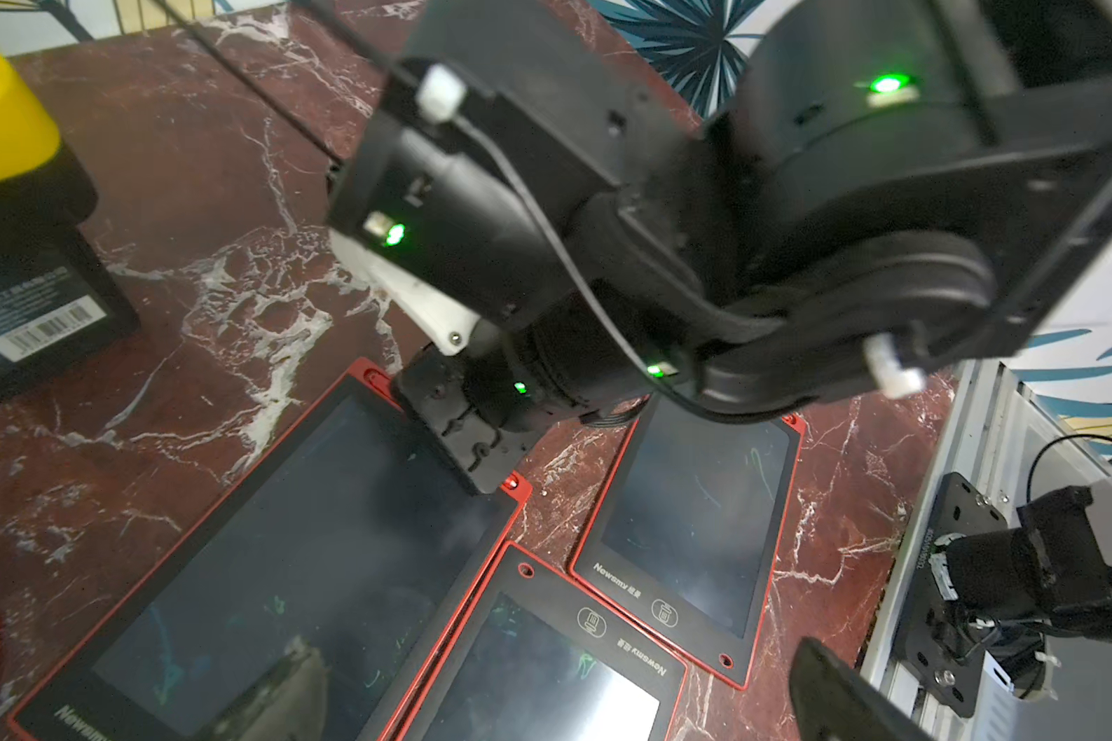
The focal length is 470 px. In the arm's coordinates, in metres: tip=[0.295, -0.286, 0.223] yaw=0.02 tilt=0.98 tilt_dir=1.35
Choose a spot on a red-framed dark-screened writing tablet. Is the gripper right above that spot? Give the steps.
Red-framed dark-screened writing tablet: at (345, 547)
Going straight down, the gripper lands at: (435, 653)
Offset right in the image ≈ -0.057 m
Offset up in the image ≈ 0.052 m
Image right, in the arm's axes = (cos(yaw), sin(yaw)) = (cos(0.02), sin(0.02)) = (1.000, 0.020)
Image up, in the arm's axes = (-sin(yaw), cos(yaw)) = (-0.020, 1.000)
Move = offset right * image right + offset up * image up = -0.057 * (1.000, 0.020) + 0.052 * (-0.020, 1.000) = (-0.058, 0.051) m
New position = tip + move = (0.295, -0.286) + (-0.058, 0.051) = (0.237, -0.235) m
Distance to move = sqrt((-0.058)^2 + 0.051^2) = 0.077 m
Lined up (within 0.02 m)? 0.077 >= 0.02, so no
